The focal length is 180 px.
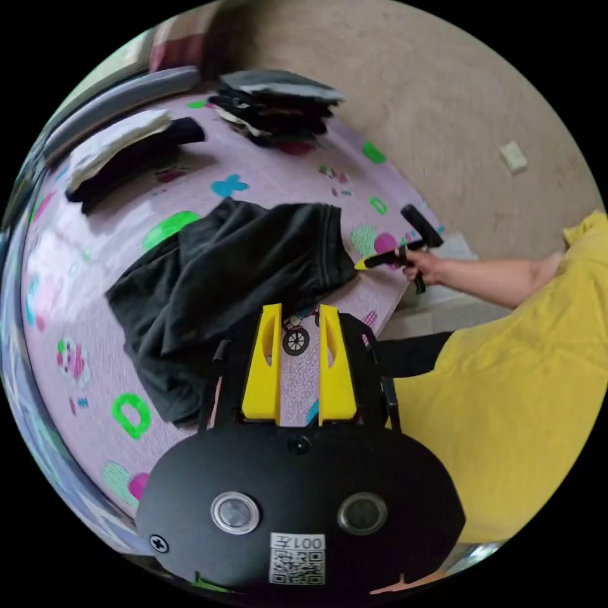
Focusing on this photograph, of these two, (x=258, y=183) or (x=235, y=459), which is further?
(x=258, y=183)

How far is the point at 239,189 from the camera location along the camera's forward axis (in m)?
0.344

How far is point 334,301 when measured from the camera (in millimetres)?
371

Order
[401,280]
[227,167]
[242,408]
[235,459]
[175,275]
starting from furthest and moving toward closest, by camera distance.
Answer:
[401,280], [227,167], [175,275], [242,408], [235,459]

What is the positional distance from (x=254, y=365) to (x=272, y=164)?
1.793 ft

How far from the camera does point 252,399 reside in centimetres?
6.5

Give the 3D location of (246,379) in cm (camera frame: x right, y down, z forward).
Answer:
(-2.7, 3.1, 7.2)

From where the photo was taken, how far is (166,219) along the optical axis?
26.4cm

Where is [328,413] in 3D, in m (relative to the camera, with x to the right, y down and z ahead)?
(0.008, 0.041, 0.063)

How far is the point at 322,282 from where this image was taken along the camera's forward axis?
0.341 metres

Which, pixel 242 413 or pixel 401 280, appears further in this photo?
pixel 401 280

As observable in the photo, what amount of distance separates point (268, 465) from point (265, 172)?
0.543m

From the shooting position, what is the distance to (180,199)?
28.2 cm

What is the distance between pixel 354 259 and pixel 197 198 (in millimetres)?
396

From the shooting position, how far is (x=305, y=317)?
33.5 cm

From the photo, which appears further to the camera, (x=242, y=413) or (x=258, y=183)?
(x=258, y=183)

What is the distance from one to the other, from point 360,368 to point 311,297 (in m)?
0.264

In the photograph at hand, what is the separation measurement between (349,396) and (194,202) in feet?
1.431

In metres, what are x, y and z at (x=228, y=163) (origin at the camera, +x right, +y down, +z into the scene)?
(-0.208, -0.378, 0.345)

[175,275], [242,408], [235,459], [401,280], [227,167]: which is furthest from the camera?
[401,280]

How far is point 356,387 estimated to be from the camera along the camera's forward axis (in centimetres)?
7.2

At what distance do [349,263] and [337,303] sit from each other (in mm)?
99

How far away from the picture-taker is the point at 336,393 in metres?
0.069
